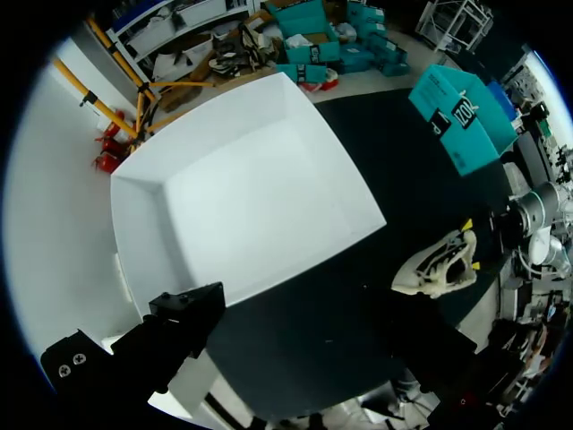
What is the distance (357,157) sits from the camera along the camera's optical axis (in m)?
0.37

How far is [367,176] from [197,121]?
34.7cm

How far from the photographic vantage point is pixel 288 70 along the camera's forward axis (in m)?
0.98

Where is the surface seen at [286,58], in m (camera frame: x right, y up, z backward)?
(-0.035, 1.075, -0.923)

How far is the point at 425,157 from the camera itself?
0.37 metres

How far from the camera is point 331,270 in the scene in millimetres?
337

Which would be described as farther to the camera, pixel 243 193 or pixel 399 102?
pixel 399 102

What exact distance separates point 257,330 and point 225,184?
0.972ft

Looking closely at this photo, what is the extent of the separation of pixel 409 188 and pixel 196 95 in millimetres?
1779

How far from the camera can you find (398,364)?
0.30 meters

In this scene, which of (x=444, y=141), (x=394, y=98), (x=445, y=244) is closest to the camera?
(x=445, y=244)

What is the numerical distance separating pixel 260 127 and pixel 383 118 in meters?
0.31

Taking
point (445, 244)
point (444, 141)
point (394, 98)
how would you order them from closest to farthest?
point (445, 244) < point (444, 141) < point (394, 98)

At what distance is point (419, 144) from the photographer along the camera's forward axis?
1.240 feet

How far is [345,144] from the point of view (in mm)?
376

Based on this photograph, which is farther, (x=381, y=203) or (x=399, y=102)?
(x=399, y=102)

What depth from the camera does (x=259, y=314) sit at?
0.33m

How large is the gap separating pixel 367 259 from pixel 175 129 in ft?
1.41

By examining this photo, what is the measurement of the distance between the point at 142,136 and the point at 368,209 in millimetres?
1864

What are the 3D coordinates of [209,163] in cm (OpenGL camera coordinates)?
(-17.6, 12.2, -37.2)

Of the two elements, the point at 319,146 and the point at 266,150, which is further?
the point at 266,150

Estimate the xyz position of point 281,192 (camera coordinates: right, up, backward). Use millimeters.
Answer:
(-19, 53, -358)

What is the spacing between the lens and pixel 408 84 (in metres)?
1.24
